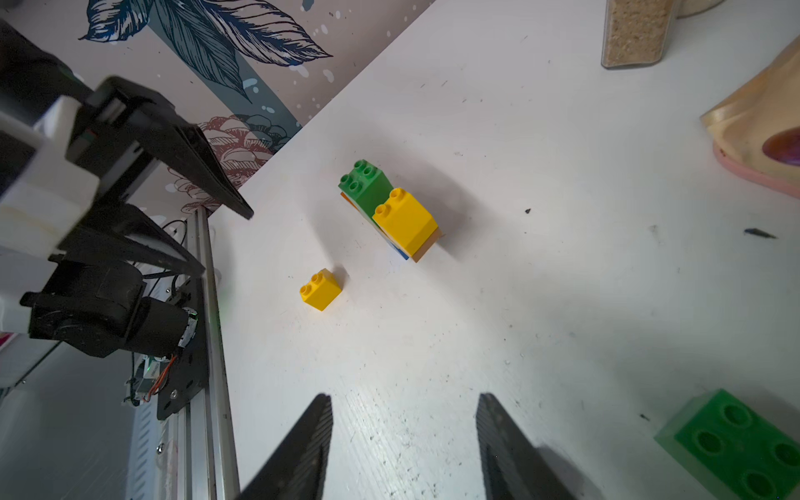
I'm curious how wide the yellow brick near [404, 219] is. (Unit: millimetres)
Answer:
41
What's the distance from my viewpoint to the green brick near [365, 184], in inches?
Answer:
9.0
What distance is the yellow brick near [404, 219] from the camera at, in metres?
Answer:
0.208
